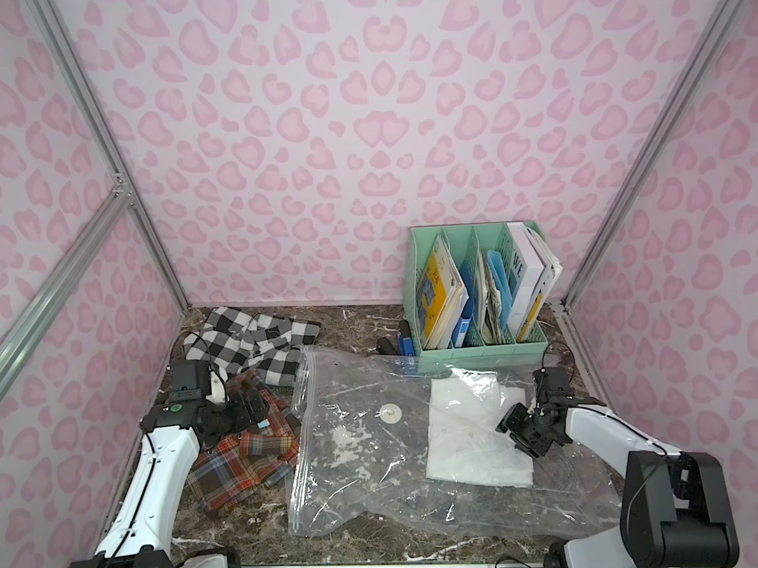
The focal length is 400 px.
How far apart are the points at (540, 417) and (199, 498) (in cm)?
71.0
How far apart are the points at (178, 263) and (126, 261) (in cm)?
18.0
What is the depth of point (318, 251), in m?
1.13
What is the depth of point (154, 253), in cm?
108.5
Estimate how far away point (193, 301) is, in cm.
126.9
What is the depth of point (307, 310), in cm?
122.8
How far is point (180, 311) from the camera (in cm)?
125.9
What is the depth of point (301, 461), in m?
0.80
